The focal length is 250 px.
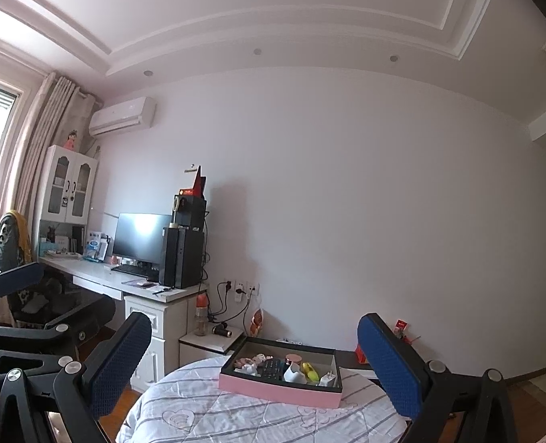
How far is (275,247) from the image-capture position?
1.630 metres

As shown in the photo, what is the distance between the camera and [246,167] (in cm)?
175.2

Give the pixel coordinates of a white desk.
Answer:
(129,278)

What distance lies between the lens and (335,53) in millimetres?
1563

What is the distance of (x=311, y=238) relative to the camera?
160.3 cm

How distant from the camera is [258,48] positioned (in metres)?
1.613

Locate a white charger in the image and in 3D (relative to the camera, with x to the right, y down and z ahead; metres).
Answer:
[329,378], at (0.138, 0.359, 0.479)

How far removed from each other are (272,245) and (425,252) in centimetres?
107.2

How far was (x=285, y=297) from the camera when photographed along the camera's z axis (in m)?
1.574

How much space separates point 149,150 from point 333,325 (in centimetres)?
204.9

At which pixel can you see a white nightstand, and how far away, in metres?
[214,340], 1.318 metres

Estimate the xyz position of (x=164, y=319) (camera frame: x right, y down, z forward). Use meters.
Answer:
(-0.567, 0.507, 1.136)

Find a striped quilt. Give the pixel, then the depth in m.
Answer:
(257, 439), 0.301 m

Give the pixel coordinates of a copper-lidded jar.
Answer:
(293, 358)

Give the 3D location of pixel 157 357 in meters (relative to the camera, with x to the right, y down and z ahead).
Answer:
(-0.633, 0.748, 1.116)

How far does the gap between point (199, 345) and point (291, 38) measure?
2.171 metres

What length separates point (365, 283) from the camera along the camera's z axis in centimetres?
150.6

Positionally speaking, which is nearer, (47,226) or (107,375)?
(107,375)

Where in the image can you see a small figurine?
(256, 359)

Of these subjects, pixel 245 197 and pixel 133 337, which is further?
pixel 245 197

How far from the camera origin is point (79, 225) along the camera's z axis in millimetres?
1895

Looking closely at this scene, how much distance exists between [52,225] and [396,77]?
3.346 m

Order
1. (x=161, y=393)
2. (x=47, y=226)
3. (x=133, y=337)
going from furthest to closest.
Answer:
1. (x=47, y=226)
2. (x=161, y=393)
3. (x=133, y=337)
